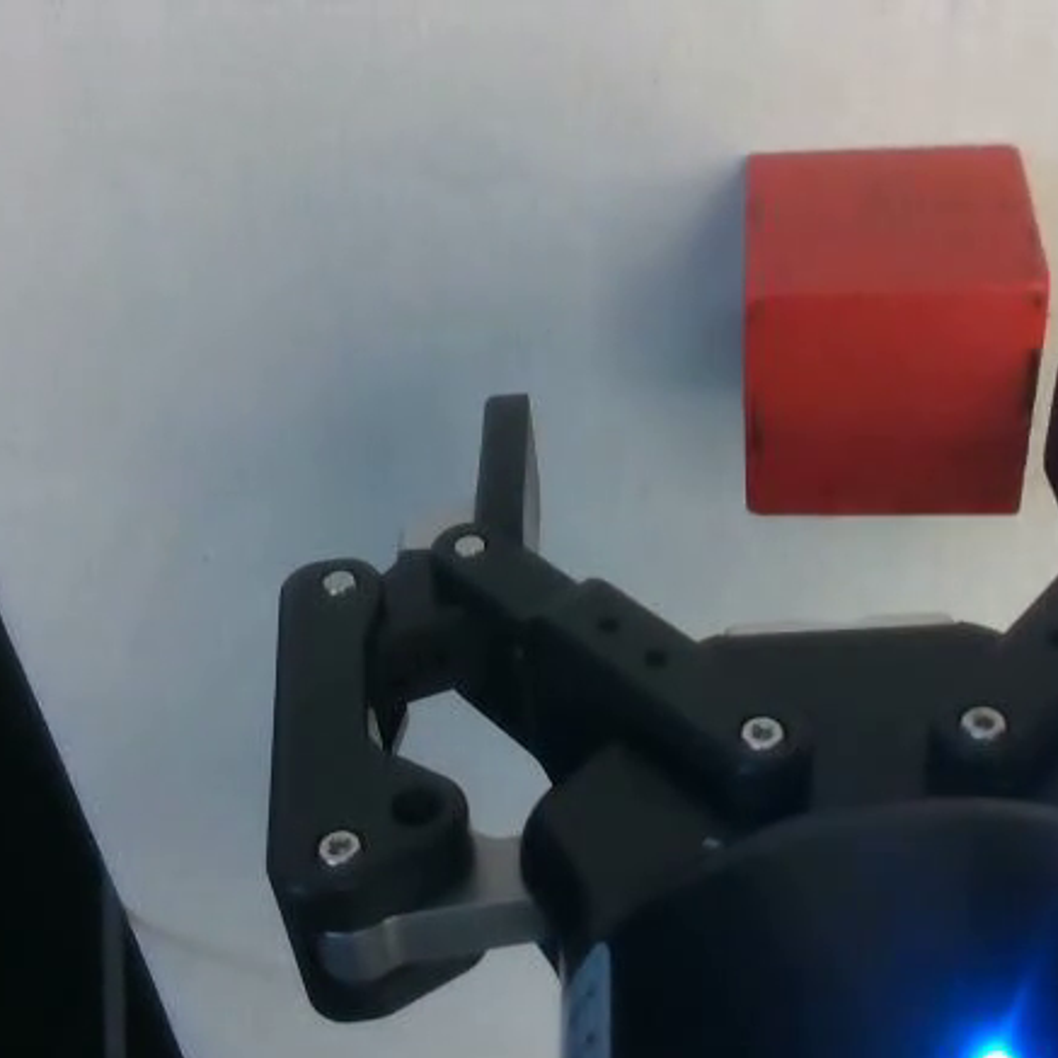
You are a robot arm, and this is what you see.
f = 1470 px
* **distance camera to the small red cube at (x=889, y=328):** 247 mm.
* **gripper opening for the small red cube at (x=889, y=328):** 49 mm.
